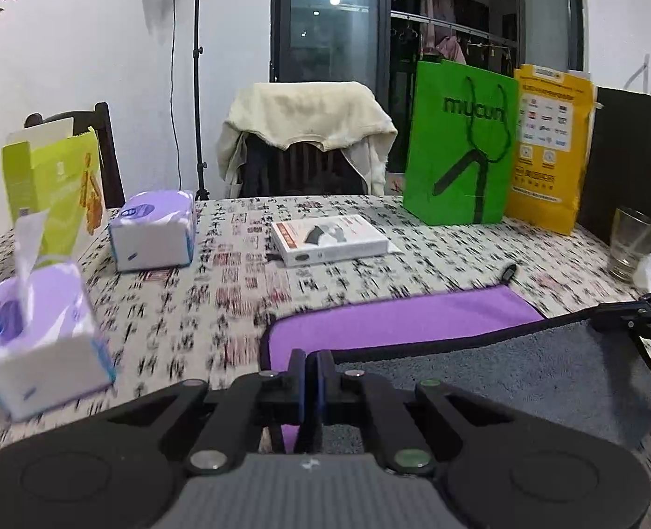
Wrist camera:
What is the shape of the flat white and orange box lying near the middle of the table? A flat rectangular box
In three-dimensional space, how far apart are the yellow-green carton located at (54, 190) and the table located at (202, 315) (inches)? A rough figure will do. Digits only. 10
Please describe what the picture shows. The picture shows a robotic gripper in front of a table with a patterned cloth, on which various bags, packs, cloth-like items and other household objects are placed.
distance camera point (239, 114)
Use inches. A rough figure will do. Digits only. 46
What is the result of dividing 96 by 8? The result of dividing 96 by 8 is 12.
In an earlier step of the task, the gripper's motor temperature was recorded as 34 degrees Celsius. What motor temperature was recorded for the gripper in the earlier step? The recorded motor temperature was 34 degrees Celsius.
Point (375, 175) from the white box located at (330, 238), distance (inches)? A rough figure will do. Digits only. 41
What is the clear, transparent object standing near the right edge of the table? It is a drinking glass.
